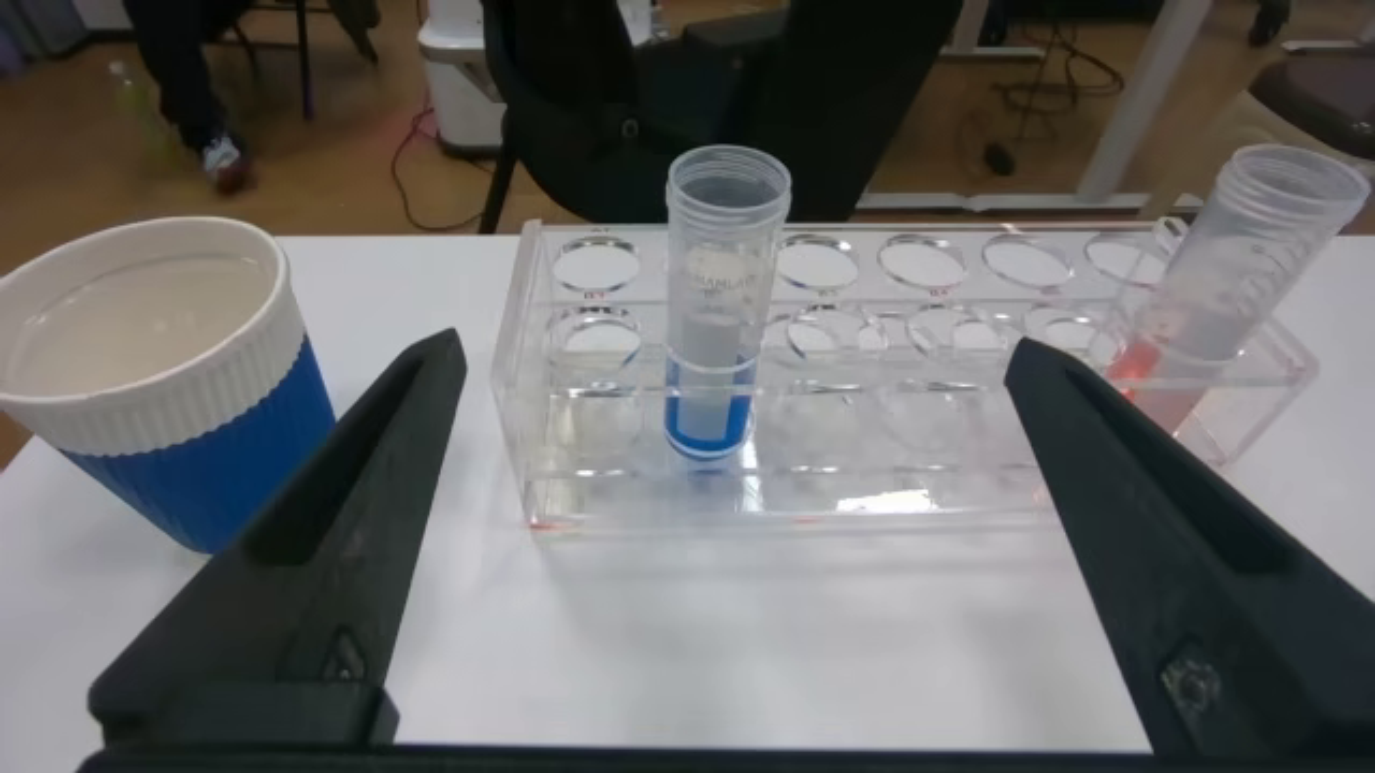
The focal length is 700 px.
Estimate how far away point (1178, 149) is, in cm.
192.9
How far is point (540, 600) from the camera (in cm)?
21.7
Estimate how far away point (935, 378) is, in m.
0.19
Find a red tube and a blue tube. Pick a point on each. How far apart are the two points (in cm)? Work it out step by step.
Red tube: at (1245, 271), depth: about 18.0 cm
Blue tube: at (720, 301), depth: about 17.6 cm
Gap in the image plane: about 13.8 cm
Depth gap = 18.0 - 17.6 = 0.4 cm
Straight-line distance = sqrt(gap in the image plane^2 + depth gap^2) = sqrt(13.8^2 + 0.4^2) = 13.8 cm
